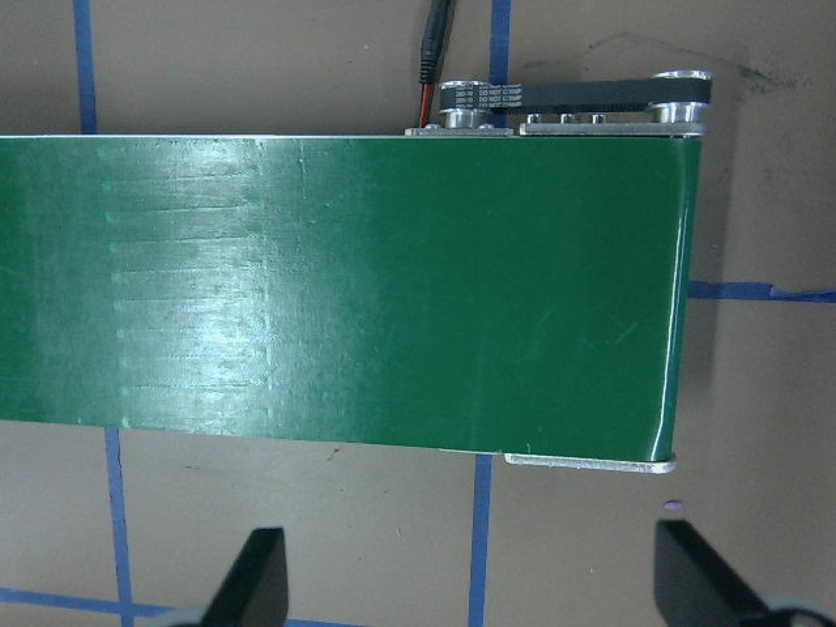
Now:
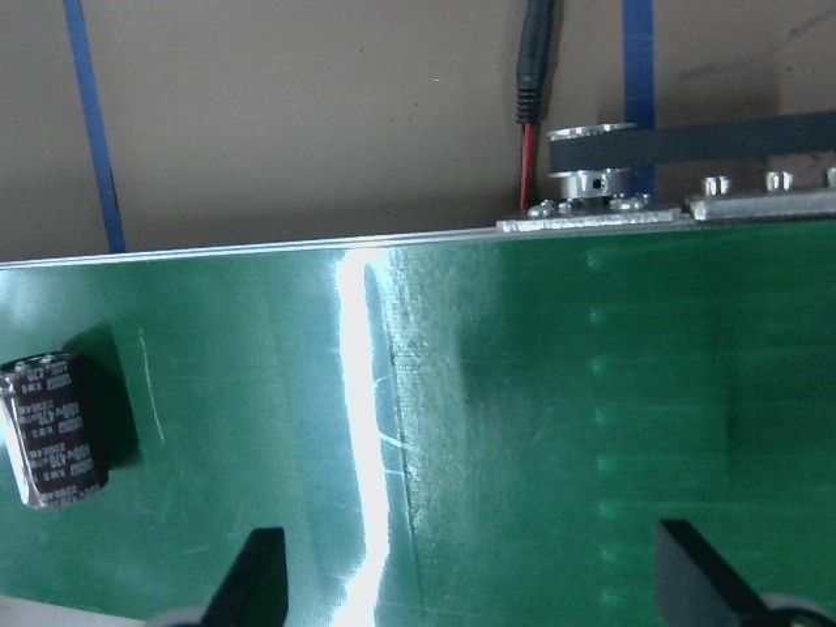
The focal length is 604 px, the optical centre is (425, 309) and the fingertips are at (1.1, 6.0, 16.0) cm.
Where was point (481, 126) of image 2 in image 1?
[394, 81]
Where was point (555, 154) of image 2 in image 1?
[443, 99]
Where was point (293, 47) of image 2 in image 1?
[260, 11]
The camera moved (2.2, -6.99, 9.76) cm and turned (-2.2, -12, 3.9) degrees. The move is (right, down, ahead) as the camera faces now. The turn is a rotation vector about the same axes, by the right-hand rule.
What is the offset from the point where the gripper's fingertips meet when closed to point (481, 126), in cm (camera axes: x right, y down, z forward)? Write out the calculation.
In image 1: (394, 81)
Lens distortion: small
With the camera's turn undone = (394, 81) rotated by (2.2, 12, -3.9) degrees = (505, 50)
Disparity in y = 50 - 126 = -76 px
Pixels from centre = 50 - 309 = -259 px
Depth = (focal length * move down - pixels from centre * move ahead) / disparity = (604 * (-6.99) - (-259) * 9.76) / (-76) = (-4221.96 - (-2527.84)) / (-76) = -1694.12 / (-76) = 22.3 cm
Right of the camera = (x - centre x) * depth / focal length = (481 - 425) * 22.3 / 604 = 2.1 cm
Down from the camera = (y - centre y) * depth / focal length = (126 - 309) * 22.3 / 604 = -6.8 cm
Offset = (right, down, depth) - fingertips = (2.1, -6.8, 22.3) - (1.1, 6.0, 16.0) = (1.0, -12.8, 6.3) cm
Between the fingers? no
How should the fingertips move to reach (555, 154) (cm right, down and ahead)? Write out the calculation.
In image 1: (443, 99)
Lens distortion: small
With the camera's turn undone = (443, 99) rotated by (2.2, 12, -3.9) degrees = (557, 61)
Disparity in y = 61 - 154 = -93 px
Pixels from centre = 61 - 309 = -248 px
Depth = (focal length * move down - pixels from centre * move ahead) / disparity = (604 * (-6.99) - (-248) * 9.76) / (-93) = (-4221.96 - (-2420.48)) / (-93) = -1801.48 / (-93) = 19.4 cm
Right of the camera = (x - centre x) * depth / focal length = (555 - 425) * 19.4 / 604 = 4.2 cm
Down from the camera = (y - centre y) * depth / focal length = (154 - 309) * 19.4 / 604 = -5.0 cm
Offset = (right, down, depth) - fingertips = (4.2, -5.0, 19.4) - (1.1, 6.0, 16.0) = (3.1, -11.0, 3.4) cm
Between the fingers? no
